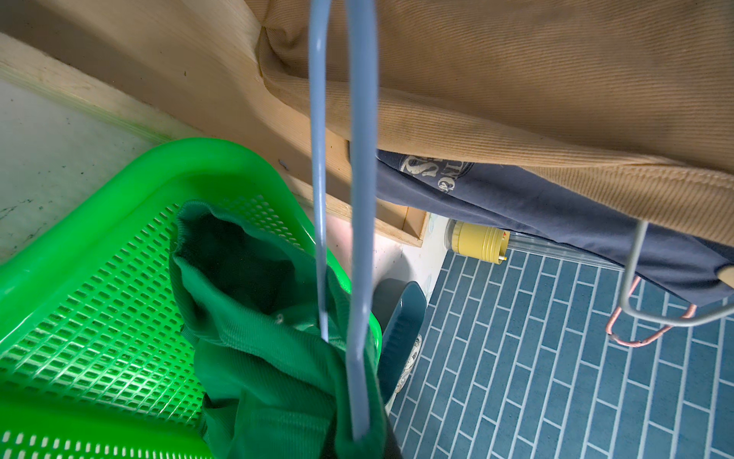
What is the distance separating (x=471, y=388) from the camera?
0.734 m

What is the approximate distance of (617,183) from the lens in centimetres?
12.3

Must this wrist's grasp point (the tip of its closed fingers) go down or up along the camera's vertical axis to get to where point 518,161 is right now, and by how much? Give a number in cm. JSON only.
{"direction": "up", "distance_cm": 9.4}

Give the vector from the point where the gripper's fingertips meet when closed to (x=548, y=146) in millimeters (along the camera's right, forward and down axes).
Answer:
(97, 35, -98)

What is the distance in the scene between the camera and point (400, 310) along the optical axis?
63.8cm

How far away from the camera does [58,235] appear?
4.85 inches

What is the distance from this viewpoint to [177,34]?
0.698 feet

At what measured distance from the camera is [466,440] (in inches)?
27.44

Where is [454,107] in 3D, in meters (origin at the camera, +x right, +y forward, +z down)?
(0.061, 0.164, -0.083)

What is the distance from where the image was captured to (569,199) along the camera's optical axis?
237 millimetres

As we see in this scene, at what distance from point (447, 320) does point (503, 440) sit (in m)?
0.305

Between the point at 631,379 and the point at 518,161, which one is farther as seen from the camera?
the point at 631,379

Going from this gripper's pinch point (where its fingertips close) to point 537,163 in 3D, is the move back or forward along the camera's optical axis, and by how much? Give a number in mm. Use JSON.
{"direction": "forward", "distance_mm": 40}

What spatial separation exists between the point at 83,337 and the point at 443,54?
33.6cm

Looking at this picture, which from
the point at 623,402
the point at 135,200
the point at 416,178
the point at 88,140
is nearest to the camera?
the point at 135,200

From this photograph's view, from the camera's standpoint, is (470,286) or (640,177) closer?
(640,177)

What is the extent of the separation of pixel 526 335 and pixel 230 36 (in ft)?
2.835

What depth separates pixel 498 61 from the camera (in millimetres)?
151

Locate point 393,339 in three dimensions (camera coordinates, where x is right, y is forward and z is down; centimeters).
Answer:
(8.5, 61.7, 20.9)

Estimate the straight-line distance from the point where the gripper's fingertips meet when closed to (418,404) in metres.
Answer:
0.815

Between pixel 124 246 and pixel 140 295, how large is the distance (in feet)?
0.148

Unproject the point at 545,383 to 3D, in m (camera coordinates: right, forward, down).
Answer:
(0.482, 0.661, 0.331)

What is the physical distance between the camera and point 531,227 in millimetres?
267

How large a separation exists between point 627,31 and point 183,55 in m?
0.297

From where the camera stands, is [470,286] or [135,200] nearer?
[135,200]

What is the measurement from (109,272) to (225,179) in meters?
0.123

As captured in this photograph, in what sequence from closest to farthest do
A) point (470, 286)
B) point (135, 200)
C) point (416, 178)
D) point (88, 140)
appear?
point (135, 200) → point (88, 140) → point (416, 178) → point (470, 286)
